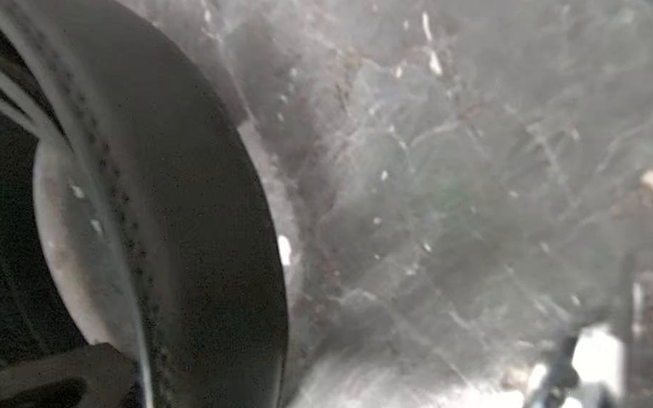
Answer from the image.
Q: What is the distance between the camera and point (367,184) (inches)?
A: 4.2in.
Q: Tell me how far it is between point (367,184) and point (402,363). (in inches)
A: 1.5in.
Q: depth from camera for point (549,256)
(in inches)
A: 3.3in.
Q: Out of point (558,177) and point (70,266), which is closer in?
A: Point (558,177).
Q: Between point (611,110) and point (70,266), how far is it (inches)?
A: 6.9in.
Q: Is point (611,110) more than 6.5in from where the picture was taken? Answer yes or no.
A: No.
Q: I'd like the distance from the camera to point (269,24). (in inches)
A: 4.6in.
